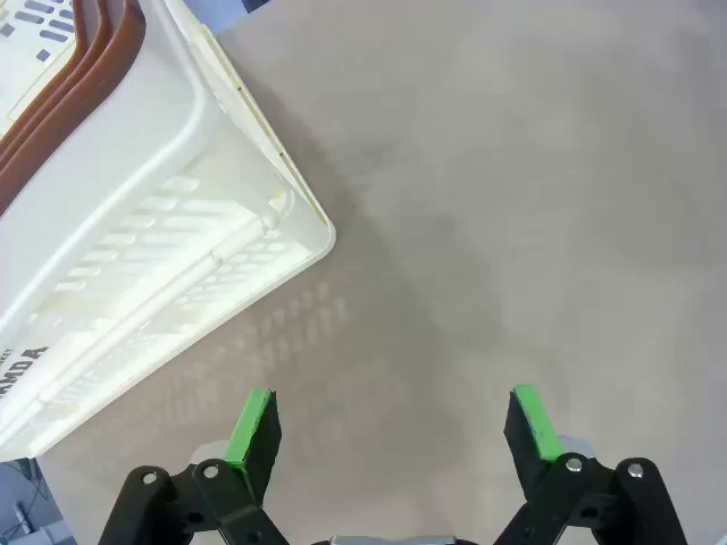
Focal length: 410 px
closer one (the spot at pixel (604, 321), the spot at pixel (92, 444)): The spot at pixel (604, 321)
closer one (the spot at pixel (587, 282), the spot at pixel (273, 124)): The spot at pixel (587, 282)
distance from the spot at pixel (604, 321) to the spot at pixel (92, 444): 41 centimeters
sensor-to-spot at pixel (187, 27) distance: 26 centimeters
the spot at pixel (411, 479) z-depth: 24 centimeters
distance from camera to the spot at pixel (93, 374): 23 centimeters
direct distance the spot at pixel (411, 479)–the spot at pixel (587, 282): 17 centimeters
